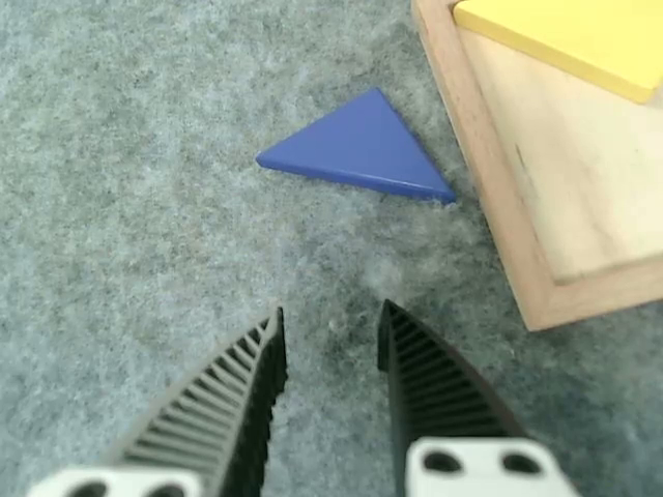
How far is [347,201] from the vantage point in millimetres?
164

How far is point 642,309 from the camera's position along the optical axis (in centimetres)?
13.9

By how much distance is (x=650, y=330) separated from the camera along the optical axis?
13.9 centimetres

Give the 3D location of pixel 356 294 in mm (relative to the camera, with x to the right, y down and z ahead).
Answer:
(12, 17, 155)

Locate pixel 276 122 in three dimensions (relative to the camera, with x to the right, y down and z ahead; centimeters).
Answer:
(-1.7, -4.6, 17.7)

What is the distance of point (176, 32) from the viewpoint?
19.4cm

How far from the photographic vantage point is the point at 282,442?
0.490 ft

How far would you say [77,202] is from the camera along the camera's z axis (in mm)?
181

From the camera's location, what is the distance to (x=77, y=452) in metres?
0.16

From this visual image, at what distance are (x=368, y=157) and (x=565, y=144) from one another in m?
0.06

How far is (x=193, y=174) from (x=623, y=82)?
14.9 centimetres

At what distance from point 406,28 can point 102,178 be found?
0.13 metres

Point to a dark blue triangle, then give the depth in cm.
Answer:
(357, 150), 16.2 cm

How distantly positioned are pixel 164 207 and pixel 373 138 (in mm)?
81

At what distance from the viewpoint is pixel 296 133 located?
0.17 metres
